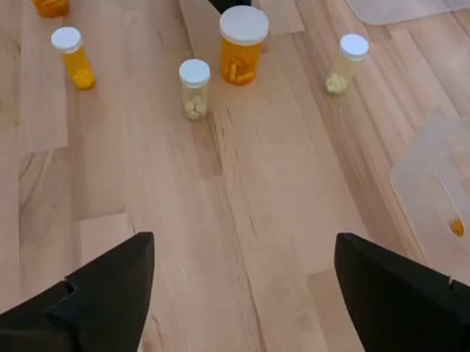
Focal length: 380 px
Shove the white cap at (243, 22) away from the bottle at (68, 36): does it go right or left in this picture? Answer in JSON.
Answer:
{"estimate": "right"}
If a reach ended at the bottle at (68, 36) instead of the white cap at (243, 22), which way must the arm go to fix it, right or left? Answer in JSON.
Answer:
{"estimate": "right"}
